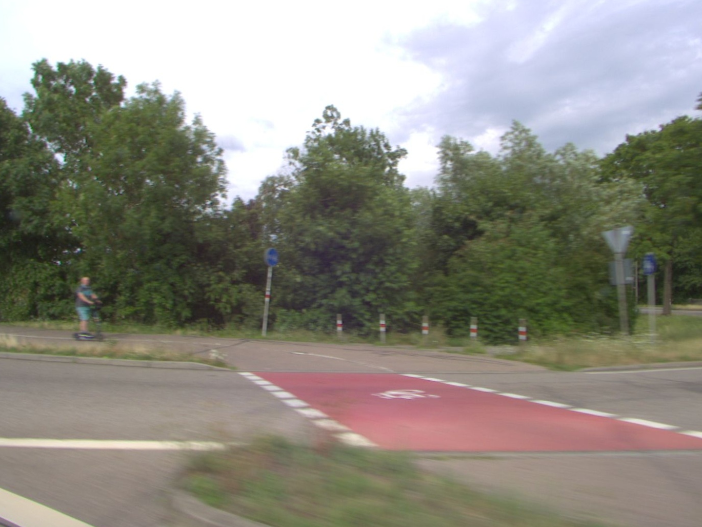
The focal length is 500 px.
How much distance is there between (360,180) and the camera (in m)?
16.1

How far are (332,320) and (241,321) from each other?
3967 millimetres

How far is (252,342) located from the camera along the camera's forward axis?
15.0 metres

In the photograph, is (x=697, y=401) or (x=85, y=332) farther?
(x=85, y=332)

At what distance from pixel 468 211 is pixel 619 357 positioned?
974 cm

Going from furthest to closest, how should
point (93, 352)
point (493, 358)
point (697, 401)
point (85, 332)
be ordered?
1. point (85, 332)
2. point (493, 358)
3. point (93, 352)
4. point (697, 401)

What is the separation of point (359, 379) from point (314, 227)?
700 centimetres

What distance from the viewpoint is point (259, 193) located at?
27125 millimetres

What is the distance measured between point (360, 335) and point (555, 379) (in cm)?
796

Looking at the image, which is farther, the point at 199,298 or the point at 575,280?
the point at 575,280

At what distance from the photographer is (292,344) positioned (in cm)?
1468

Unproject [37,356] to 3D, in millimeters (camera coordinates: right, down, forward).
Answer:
(-7628, 2161, 11825)

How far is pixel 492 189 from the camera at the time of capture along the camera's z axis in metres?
19.9

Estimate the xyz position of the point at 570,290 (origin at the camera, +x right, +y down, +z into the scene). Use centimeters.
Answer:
(839, 99, 1961)

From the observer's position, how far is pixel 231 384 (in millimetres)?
8674

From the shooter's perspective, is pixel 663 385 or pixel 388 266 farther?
pixel 388 266

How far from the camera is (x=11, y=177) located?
1666 cm

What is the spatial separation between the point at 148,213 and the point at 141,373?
719cm

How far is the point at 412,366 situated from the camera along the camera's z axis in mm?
11606

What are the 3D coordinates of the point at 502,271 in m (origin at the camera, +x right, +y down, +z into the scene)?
(5.22, 0.29, 17.65)

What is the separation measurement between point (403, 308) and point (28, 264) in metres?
14.6

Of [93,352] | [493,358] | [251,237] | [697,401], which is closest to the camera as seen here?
[697,401]

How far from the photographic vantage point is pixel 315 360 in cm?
1210
